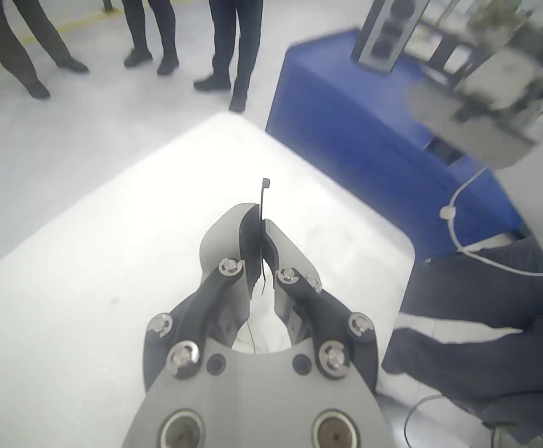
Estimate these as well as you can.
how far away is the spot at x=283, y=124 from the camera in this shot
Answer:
Approximately 577 mm
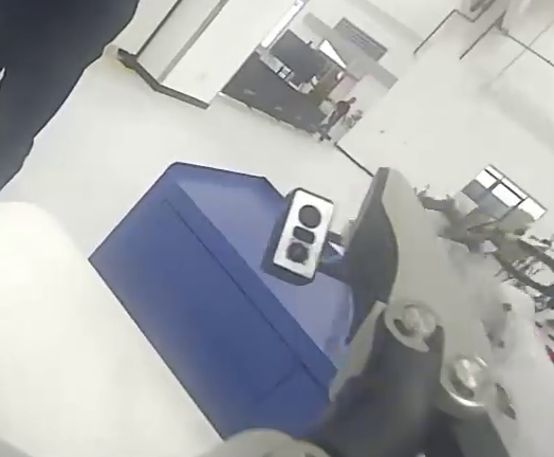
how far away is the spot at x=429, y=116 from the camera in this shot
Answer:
Approximately 7023 mm
